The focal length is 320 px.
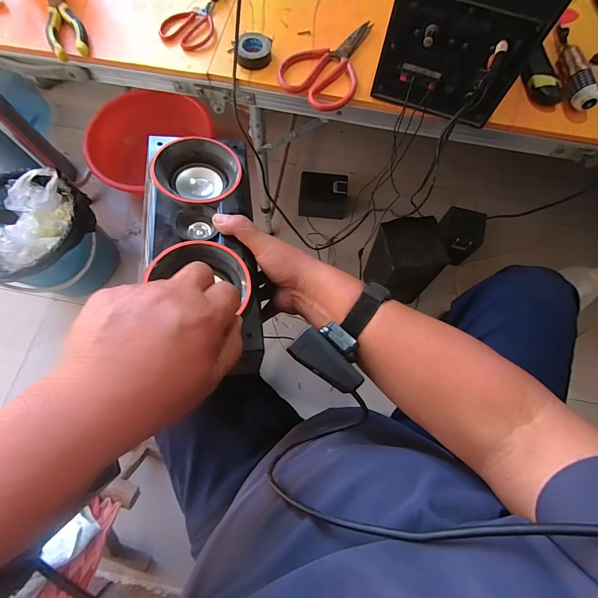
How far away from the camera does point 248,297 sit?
31.1 cm

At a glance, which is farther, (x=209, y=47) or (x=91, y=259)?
(x=91, y=259)

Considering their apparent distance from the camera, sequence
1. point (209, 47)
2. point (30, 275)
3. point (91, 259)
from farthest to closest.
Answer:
1. point (91, 259)
2. point (30, 275)
3. point (209, 47)

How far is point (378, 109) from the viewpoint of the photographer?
468mm

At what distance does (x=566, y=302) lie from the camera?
0.417 meters

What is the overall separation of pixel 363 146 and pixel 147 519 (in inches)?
49.96

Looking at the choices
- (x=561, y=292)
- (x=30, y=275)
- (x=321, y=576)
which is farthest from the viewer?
(x=30, y=275)

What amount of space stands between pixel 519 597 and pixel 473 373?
4.88 inches

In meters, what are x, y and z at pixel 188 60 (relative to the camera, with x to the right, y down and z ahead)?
(-0.163, -0.353, 0.466)

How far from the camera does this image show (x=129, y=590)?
2.341 ft

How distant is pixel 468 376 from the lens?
0.236 metres

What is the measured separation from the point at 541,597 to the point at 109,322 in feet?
0.831

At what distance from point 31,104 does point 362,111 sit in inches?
43.07

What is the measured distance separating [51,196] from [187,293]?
2.610 feet

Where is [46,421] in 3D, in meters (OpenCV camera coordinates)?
(-0.126, 0.061, 0.160)

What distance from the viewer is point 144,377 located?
0.177m

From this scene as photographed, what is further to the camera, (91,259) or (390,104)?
(91,259)

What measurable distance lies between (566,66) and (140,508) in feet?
3.958

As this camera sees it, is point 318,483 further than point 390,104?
No

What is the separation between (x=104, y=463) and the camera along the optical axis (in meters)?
0.169

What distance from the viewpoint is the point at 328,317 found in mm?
317

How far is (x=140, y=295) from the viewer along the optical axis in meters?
0.195

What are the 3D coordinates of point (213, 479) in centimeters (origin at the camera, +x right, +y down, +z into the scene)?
(-10.3, 21.5, 38.5)
